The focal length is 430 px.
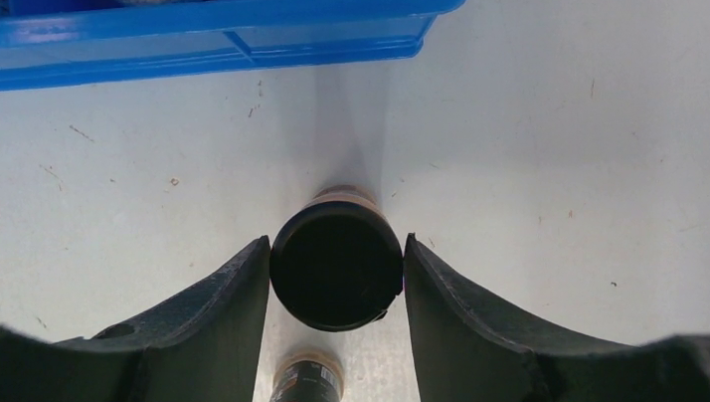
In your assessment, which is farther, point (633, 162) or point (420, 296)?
point (633, 162)

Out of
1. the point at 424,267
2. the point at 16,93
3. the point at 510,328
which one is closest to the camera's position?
the point at 510,328

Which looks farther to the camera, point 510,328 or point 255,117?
point 255,117

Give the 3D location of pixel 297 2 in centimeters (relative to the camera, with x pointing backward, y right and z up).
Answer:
(-14.1, -1.9, 6.6)

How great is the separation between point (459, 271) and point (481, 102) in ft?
0.30

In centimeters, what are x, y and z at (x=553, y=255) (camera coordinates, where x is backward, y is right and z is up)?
(-23.6, 10.8, -3.0)

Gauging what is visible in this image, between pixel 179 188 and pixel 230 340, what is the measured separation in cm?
16.1

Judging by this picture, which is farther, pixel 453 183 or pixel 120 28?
pixel 453 183

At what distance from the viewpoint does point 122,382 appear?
48 mm

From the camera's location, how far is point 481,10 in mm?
223

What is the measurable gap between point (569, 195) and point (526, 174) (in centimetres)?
2.6

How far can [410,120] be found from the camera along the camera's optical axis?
22.8 centimetres

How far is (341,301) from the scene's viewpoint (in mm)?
130

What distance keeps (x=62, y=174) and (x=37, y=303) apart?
0.08 m

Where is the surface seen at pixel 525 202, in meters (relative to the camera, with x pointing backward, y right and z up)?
(-0.233, 0.091, -0.001)

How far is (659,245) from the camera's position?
23.6 cm

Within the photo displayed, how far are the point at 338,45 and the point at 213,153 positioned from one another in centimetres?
8.9

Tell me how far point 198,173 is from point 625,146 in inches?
9.03

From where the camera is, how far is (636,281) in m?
0.24

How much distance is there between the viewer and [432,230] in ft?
0.77

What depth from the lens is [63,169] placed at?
231 mm

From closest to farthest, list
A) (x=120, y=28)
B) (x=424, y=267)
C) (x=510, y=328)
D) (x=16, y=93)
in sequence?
(x=510, y=328), (x=424, y=267), (x=120, y=28), (x=16, y=93)

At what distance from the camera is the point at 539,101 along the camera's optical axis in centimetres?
22.8
